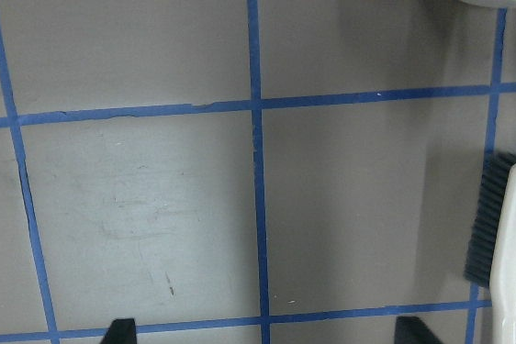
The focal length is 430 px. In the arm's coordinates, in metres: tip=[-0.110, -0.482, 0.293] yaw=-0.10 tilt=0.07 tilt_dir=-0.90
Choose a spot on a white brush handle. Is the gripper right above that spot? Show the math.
White brush handle: at (506, 271)
Going straight down, the gripper lands at: (238, 184)
Error right in the picture ≈ 0.264 m
Error up in the picture ≈ -0.084 m
Picture right, in the arm's axes = (cos(yaw), sin(yaw)) = (cos(-0.10), sin(-0.10)) = (0.995, -0.100)
Picture up, in the arm's axes = (-sin(yaw), cos(yaw)) = (0.100, 0.995)
Move = error right × picture right + error up × picture up = 0.264 × (0.995, -0.100) + (-0.084) × (0.100, 0.995) = (0.254, -0.110) m
New position = tip + move = (-0.110, -0.482) + (0.254, -0.110) = (0.144, -0.592) m
Length of the move = √(0.254² + (-0.110)²) = 0.277 m
Lined up (within 0.02 m)? 0.277 ≥ 0.02, so no
